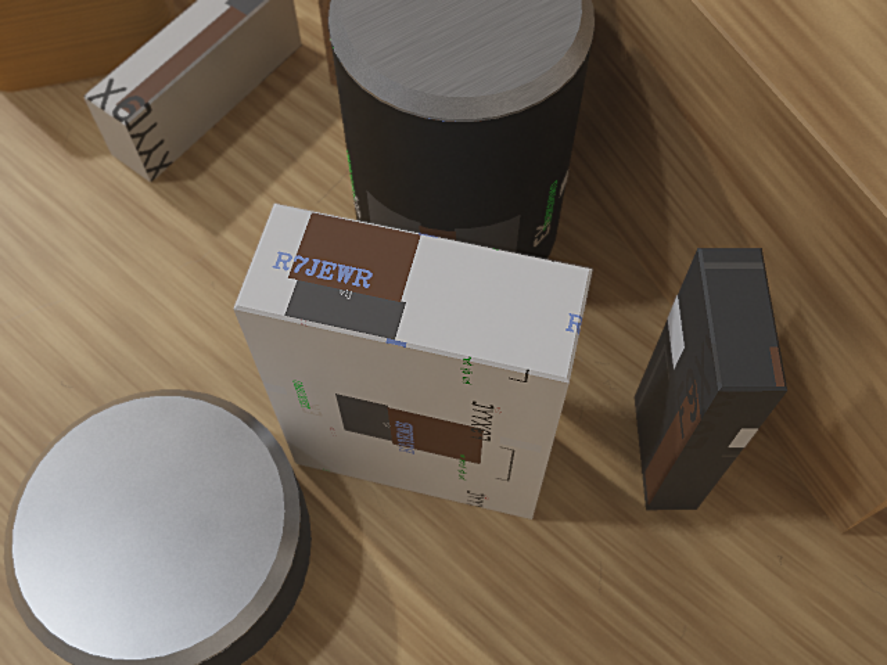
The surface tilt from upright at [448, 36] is 90°.
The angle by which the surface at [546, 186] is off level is 90°.
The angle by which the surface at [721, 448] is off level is 90°.
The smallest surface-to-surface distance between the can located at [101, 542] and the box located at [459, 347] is 0.3 centimeters.
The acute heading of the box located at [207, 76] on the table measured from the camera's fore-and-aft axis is 38°.
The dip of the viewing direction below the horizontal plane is 63°.
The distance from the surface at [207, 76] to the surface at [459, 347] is 19.7 centimeters.
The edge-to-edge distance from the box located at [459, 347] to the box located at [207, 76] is 10.9 centimeters.
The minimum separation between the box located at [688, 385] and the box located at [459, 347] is 2.9 centimeters.
